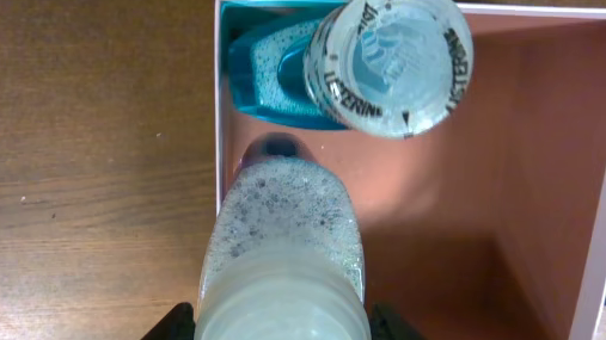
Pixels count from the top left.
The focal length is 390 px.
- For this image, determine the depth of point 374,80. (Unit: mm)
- 79mm
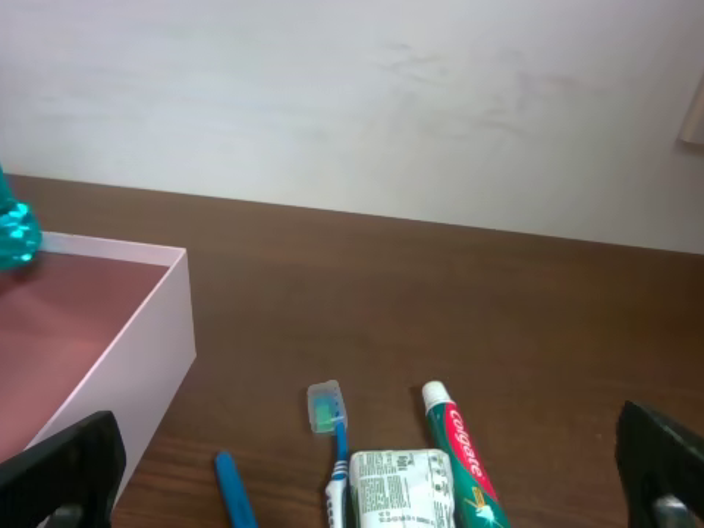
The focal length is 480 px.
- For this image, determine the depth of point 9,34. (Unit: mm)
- 545mm
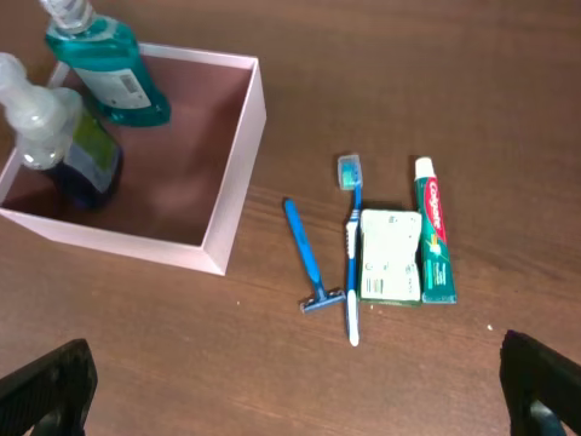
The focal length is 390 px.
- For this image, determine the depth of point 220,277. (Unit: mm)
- 389mm
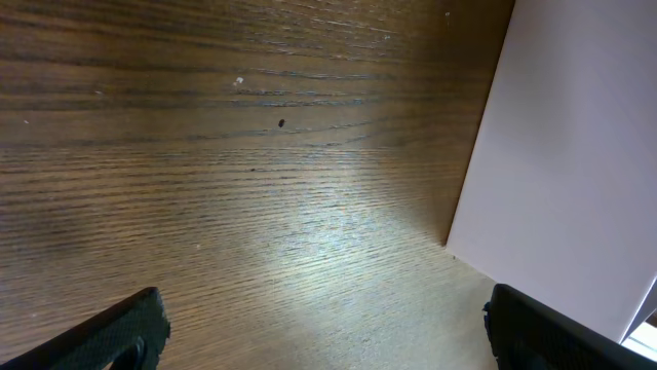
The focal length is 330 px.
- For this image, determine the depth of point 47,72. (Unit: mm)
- 82mm
